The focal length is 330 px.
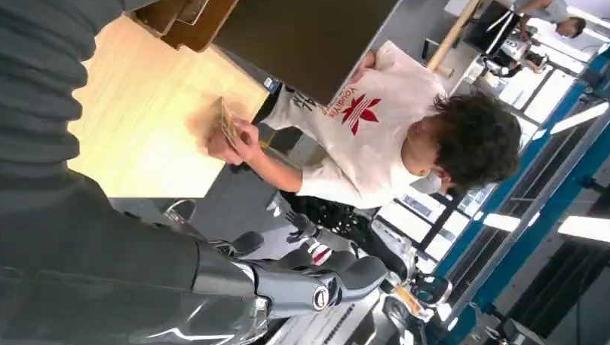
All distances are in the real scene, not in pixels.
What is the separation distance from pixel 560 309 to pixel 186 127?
11.351ft

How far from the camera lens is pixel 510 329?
6.138 ft

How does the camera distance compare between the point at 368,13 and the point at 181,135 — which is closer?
the point at 368,13

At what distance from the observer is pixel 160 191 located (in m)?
0.62

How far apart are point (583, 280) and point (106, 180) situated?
139.18 inches

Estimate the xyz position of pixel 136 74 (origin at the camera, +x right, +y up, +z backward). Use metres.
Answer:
(-0.213, 0.124, -0.405)

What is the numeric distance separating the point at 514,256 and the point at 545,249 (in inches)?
11.32

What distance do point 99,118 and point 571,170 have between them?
162.65 inches

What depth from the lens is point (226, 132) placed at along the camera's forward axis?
62.9 centimetres

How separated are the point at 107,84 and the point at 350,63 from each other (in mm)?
284

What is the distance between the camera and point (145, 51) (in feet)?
1.30

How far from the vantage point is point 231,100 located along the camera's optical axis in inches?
25.05

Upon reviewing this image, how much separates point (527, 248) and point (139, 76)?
12.739ft

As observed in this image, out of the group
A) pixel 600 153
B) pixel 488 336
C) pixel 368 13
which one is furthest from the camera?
pixel 600 153

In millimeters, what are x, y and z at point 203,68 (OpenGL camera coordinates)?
(-160, 163, -509)

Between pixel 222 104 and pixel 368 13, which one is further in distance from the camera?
pixel 222 104

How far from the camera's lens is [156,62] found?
0.42 metres

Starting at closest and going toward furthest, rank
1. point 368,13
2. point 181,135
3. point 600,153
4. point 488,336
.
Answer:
point 368,13 → point 181,135 → point 488,336 → point 600,153

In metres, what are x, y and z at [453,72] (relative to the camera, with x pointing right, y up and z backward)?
(1.274, 0.859, -2.803)

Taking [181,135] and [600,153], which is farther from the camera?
[600,153]

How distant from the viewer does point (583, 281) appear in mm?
2700

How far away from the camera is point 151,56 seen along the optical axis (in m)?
0.41

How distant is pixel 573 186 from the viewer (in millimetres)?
3268
